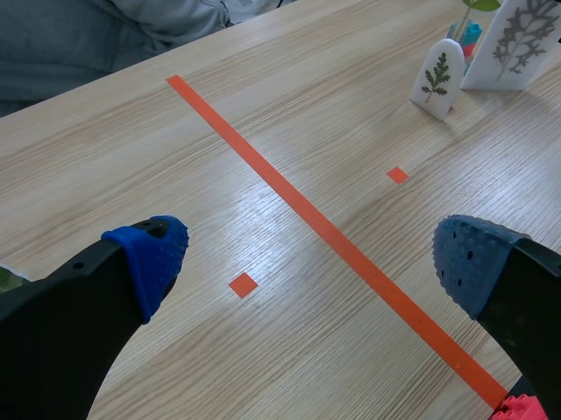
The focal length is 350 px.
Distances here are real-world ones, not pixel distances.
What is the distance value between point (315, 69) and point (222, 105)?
0.506ft

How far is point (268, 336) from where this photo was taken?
0.976 ft

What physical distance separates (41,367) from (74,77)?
27.04 inches

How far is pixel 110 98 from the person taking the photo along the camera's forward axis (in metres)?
0.47

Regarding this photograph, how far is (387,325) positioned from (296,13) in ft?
1.82

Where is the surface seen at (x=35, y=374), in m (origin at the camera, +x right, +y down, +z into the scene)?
(-0.045, 0.029, 0.062)

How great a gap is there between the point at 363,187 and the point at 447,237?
28.8cm

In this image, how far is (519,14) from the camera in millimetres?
391

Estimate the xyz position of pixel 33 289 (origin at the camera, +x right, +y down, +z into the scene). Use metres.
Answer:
(-0.046, 0.013, 0.063)

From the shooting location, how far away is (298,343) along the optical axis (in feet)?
0.96

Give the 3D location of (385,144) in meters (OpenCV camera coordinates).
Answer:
(0.126, -0.090, 0.426)

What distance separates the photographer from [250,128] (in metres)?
0.44

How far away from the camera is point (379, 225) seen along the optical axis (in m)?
0.36

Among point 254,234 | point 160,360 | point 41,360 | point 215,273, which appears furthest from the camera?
point 254,234

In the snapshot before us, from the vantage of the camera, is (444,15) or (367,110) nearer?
(367,110)

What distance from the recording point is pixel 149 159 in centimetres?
41.1

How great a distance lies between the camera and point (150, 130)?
17.23 inches

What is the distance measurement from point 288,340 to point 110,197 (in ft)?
0.82

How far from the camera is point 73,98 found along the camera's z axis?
47.3 centimetres

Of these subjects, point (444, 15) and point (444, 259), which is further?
point (444, 15)

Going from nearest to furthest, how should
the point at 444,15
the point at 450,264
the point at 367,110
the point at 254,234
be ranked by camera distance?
the point at 450,264, the point at 254,234, the point at 367,110, the point at 444,15

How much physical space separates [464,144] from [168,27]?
21.12 inches

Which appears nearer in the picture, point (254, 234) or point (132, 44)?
point (254, 234)
